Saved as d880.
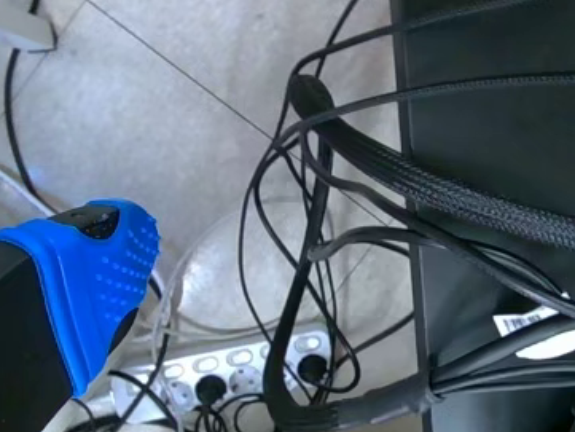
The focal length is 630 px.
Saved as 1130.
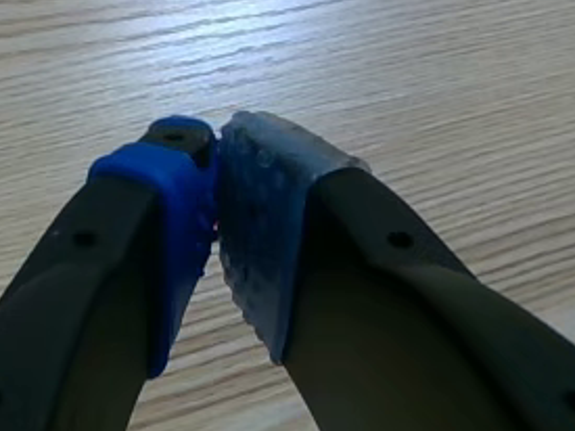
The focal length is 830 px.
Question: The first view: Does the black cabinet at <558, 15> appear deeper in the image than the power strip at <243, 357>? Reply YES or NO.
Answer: NO

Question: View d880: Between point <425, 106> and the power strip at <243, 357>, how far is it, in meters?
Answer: Looks like 0.588 m.

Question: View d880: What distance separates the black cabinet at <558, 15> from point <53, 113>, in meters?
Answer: Around 0.715 m.

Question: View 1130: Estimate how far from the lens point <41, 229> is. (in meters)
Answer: About 0.173 m.

